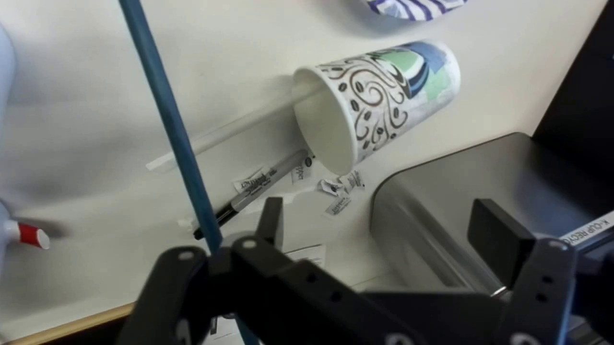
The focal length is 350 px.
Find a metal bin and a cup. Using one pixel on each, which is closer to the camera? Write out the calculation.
Metal bin: pixel (441, 191), depth: about 38.0 cm
Cup: pixel (383, 101), depth: about 23.5 cm
Depths: 23.5 < 38.0
Answer: cup
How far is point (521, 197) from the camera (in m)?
0.37
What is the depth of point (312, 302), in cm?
8.2
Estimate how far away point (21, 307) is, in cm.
31.9
